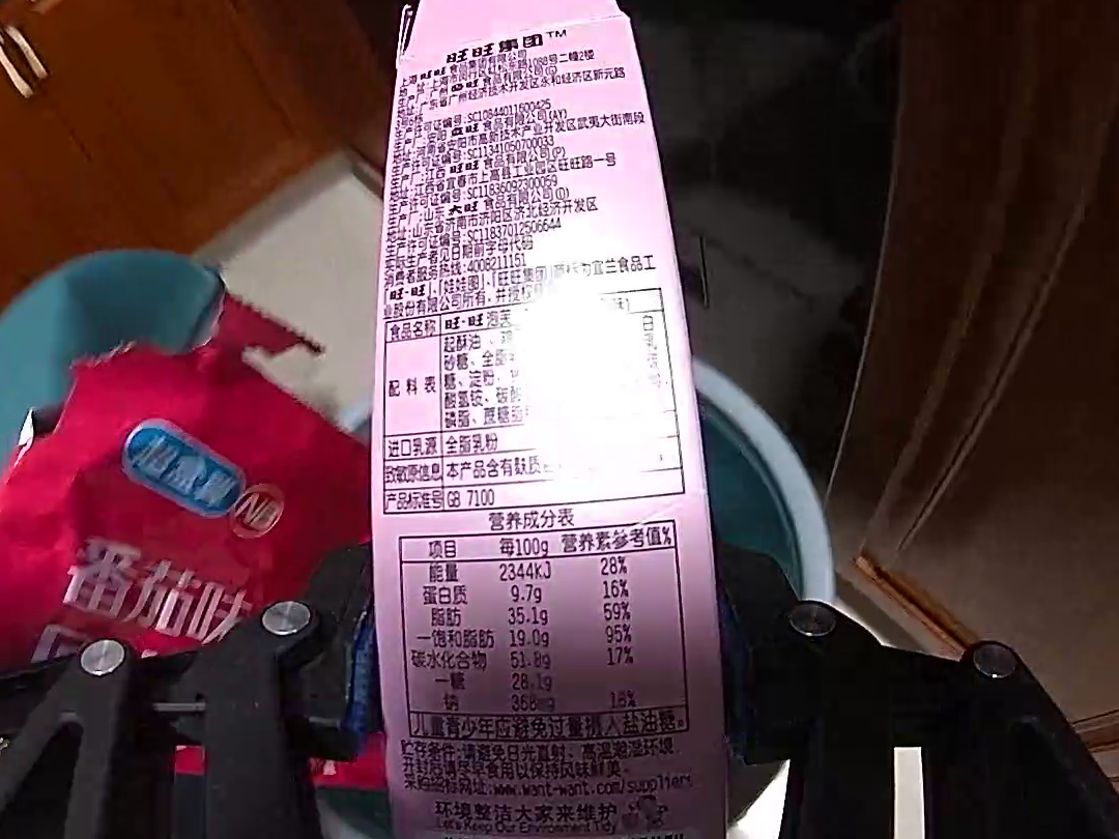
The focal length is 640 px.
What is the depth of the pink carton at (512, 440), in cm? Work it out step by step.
Actual size ~ 4.2 cm
Endpoints: (371, 450), (700, 429)
Size in pixels = sqrt((700 - 371)**2 + (450 - 429)**2) = 330 px
Depth = focal length * actual size / size in pixels = 640 * 4.2 / 330 = 8.1 cm
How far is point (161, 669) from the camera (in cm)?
6.2
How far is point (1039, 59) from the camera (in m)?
0.128
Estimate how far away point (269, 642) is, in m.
0.066
